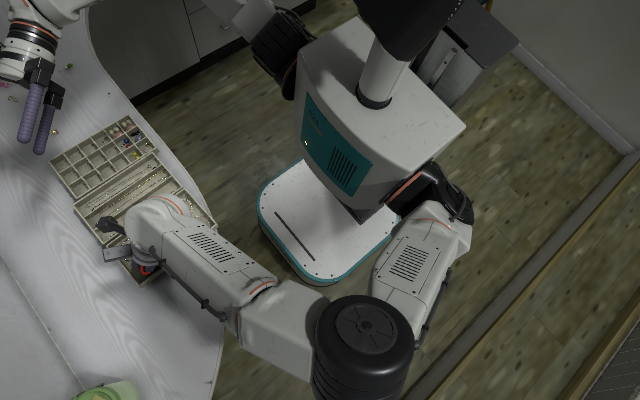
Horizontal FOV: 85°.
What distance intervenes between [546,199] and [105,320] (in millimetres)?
2020

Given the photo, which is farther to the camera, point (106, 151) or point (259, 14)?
point (106, 151)

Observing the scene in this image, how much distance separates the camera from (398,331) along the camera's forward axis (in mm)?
362

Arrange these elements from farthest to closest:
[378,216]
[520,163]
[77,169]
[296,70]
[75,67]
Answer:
[520,163]
[378,216]
[75,67]
[77,169]
[296,70]

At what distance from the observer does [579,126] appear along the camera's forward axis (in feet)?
6.700

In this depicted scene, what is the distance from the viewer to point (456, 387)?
132.5 centimetres

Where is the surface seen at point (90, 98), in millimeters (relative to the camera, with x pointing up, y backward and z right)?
(262, -901, -593)

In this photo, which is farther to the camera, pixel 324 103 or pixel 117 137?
pixel 117 137

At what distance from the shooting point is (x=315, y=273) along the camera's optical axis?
4.353 ft

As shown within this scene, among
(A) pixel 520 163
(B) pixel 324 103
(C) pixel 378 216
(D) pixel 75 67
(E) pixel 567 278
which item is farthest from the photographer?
(A) pixel 520 163

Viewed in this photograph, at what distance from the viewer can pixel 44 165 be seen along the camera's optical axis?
832mm

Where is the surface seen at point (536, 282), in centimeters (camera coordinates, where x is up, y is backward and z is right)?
(-35.4, -149.6, 92.9)

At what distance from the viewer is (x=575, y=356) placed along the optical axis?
141.9 cm

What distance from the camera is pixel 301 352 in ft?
1.203

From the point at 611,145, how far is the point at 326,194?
1.795 metres

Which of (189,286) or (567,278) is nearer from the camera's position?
(189,286)

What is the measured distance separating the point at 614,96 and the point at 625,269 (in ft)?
3.098

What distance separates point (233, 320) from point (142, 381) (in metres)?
0.465

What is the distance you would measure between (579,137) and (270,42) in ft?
6.790

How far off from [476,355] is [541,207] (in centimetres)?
92.3

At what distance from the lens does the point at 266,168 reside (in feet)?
5.630

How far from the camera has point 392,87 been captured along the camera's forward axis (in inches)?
22.44

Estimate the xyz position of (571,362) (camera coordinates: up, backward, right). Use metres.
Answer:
(-0.657, -1.409, 1.017)
